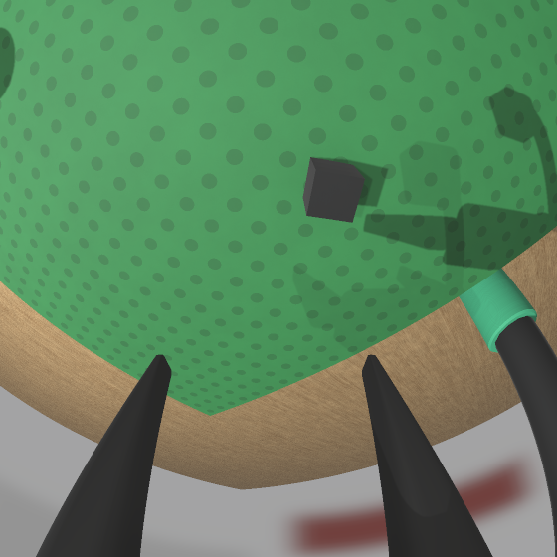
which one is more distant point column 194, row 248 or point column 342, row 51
point column 194, row 248
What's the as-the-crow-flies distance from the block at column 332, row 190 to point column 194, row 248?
about 13.1 centimeters
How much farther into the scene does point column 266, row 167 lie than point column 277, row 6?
about 7.5 centimeters
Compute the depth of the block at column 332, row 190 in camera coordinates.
about 17.6 centimeters
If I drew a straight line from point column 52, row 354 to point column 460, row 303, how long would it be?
about 283.5 centimeters
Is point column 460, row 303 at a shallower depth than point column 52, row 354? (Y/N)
Y
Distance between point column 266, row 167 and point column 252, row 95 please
about 5.4 centimeters
